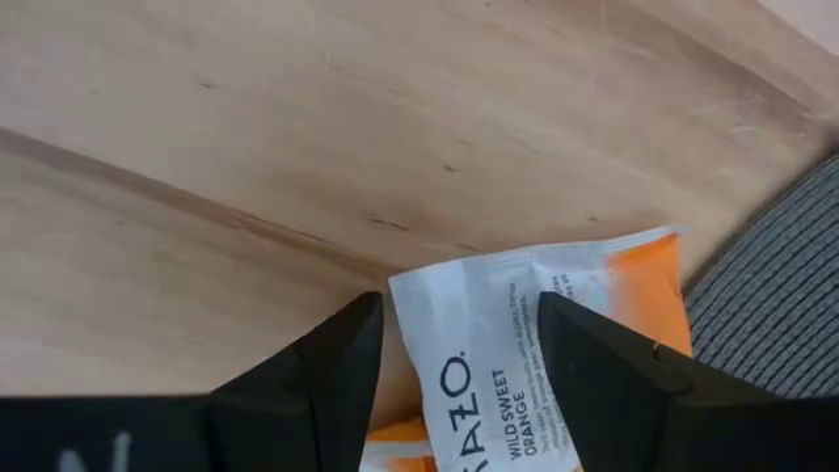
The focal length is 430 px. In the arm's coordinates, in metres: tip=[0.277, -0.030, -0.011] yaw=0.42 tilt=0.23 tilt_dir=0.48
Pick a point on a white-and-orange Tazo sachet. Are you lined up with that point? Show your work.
White-and-orange Tazo sachet: at (525, 341)
Going straight down, the gripper lands at: (462, 314)
Gap right in the image ≈ 0.014 m
Gap up in the image ≈ -0.004 m
Image right, in the arm's axes = (cos(yaw), sin(yaw)) = (cos(0.42), sin(0.42)) = (0.913, 0.408)
Image up, in the arm's axes = (-sin(yaw), cos(yaw)) = (-0.408, 0.913)
Move = gap right * image right + gap up * image up = 0.014 * (0.913, 0.408) + (-0.004) * (-0.408, 0.913) = (0.014, 0.002) m
Target = tip + move = (0.277, -0.030) + (0.014, 0.002) = (0.291, -0.028) m
Distance to move = sqrt(0.014^2 + 0.002^2) = 0.014 m
Lined up (within 0.02 m)? 0.014 < 0.02, so yes
